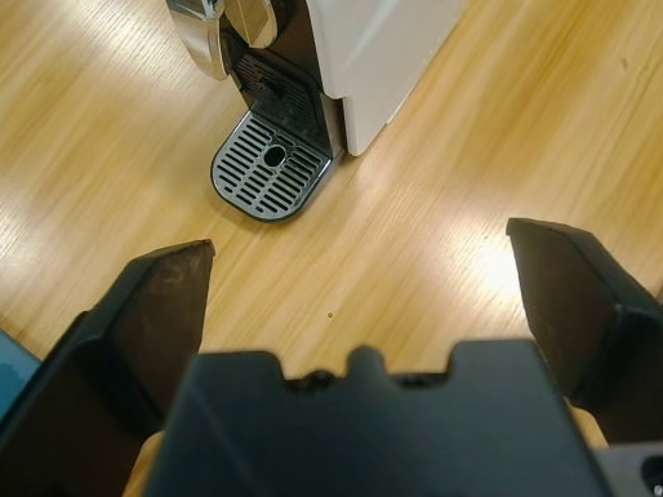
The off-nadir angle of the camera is 13°.
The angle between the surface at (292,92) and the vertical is 3°.
